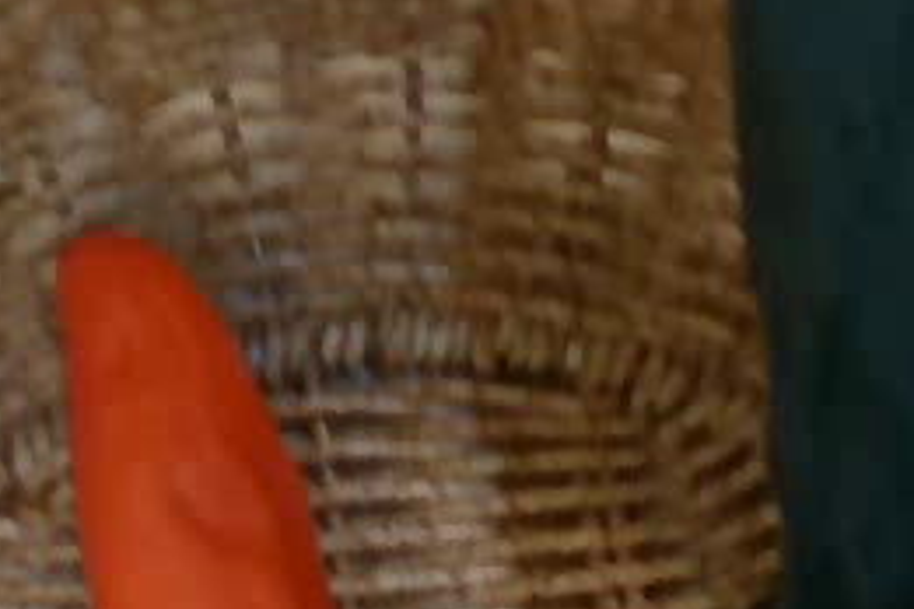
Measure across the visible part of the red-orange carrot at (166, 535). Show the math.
Real size: about 2.4 cm
Edge pixels: (87, 554), (305, 504)
Size in pixels = sqrt((305 - 87)^2 + (554 - 504)^2) = 224 px
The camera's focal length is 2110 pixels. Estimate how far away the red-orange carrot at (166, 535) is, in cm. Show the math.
Depth = focal length * real size / size in pixels = 2110 * 2.4 / 224 = 22.6 cm
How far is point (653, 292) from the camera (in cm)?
25.2
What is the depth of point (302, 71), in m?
0.240
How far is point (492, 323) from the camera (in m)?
0.256
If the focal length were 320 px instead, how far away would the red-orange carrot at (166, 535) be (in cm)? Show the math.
Depth = focal length * real size / size in pixels = 320 * 2.4 / 224 = 3.4 cm
